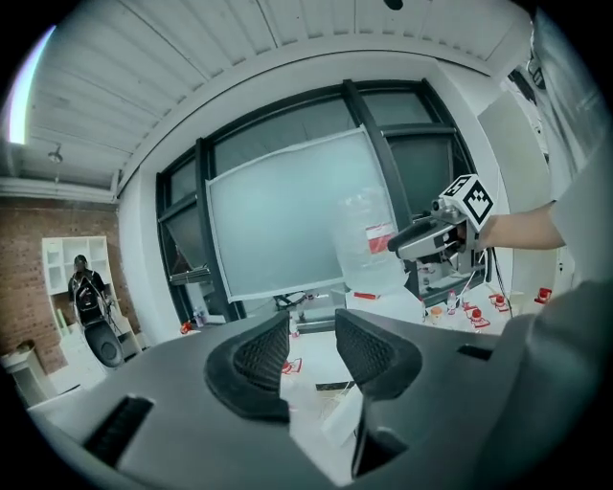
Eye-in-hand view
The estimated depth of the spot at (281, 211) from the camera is 119.4 cm.
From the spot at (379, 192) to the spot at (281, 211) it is 85.8 cm.
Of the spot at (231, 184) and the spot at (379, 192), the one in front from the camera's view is the spot at (379, 192).
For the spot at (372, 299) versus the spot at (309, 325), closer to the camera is the spot at (372, 299).
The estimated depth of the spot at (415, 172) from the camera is 100.1 cm.
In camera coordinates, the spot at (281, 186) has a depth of 118.2 cm.
